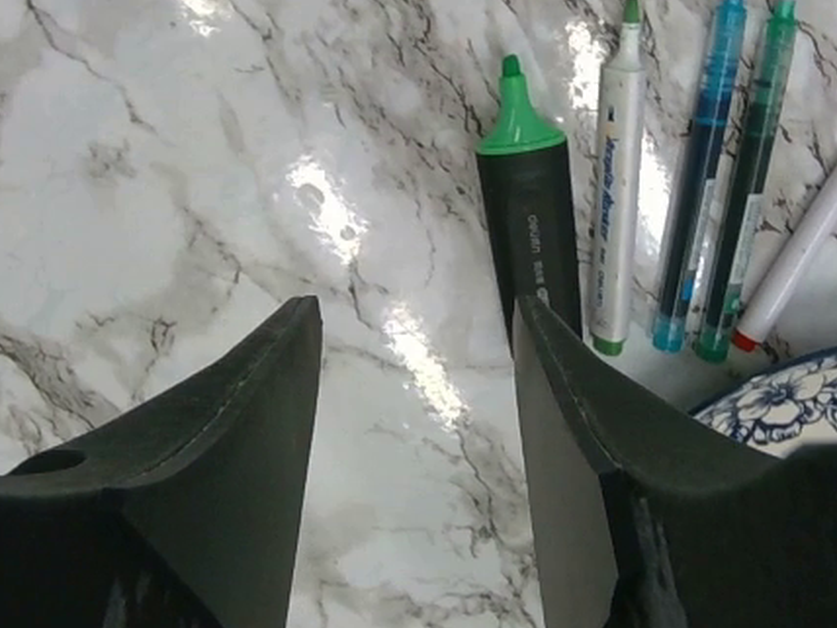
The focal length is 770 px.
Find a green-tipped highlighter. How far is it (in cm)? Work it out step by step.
Pixel: (523, 159)
Edge pixels: (486, 202), (569, 192)
Size in pixels = sqrt((569 - 486)^2 + (202 - 192)^2) = 84 px
Physical size ≈ 2.5 cm
Distance = focal length * physical size / size in pixels = 770 * 2.5 / 84 = 22.9 cm
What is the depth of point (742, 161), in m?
0.232
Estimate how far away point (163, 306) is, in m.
0.257
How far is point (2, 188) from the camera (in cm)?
24.5
